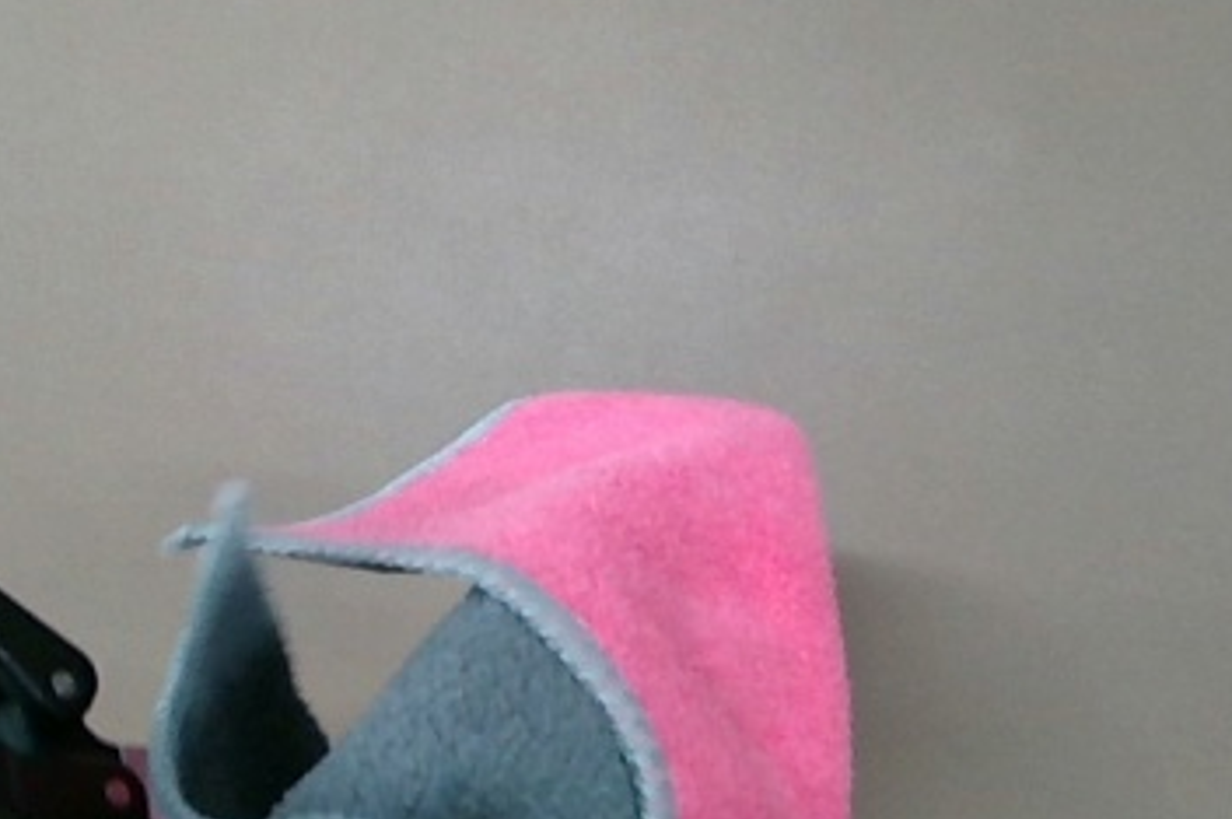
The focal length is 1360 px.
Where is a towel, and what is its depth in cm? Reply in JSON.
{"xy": [617, 729], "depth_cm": 16.7}
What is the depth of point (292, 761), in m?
0.20
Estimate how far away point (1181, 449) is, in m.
0.43
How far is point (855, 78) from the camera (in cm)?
47.1
